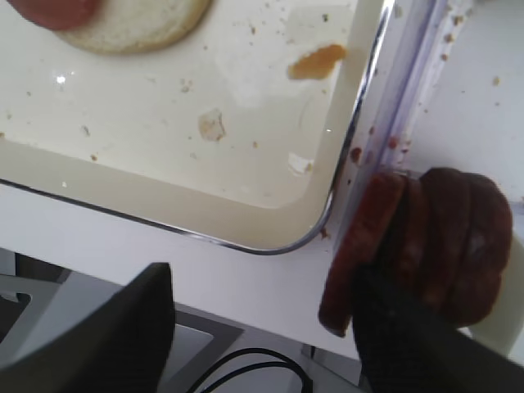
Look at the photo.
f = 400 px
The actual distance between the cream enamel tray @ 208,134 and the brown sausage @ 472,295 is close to 0.119 m.
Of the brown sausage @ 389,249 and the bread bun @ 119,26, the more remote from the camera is the bread bun.
